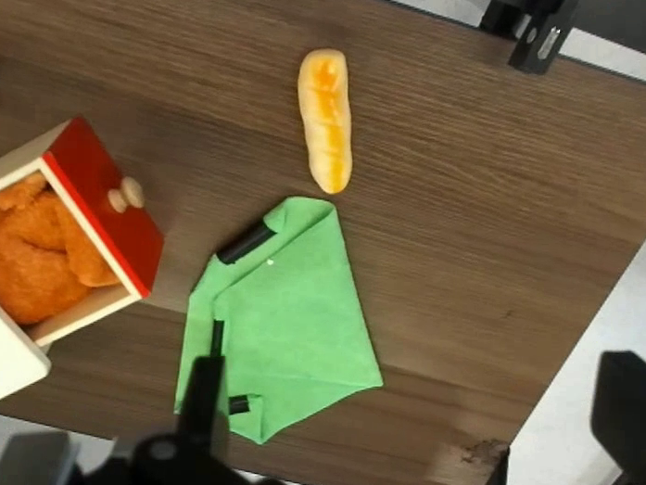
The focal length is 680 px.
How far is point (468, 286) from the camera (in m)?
0.56
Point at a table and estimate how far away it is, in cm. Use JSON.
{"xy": [493, 212], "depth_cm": 52.2}
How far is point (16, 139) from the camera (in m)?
0.51
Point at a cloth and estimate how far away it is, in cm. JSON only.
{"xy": [299, 313], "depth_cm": 57.8}
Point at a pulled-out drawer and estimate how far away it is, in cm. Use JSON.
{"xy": [93, 185], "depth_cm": 45.5}
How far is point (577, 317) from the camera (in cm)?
56.8
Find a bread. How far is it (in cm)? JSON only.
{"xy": [324, 123], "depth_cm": 46.5}
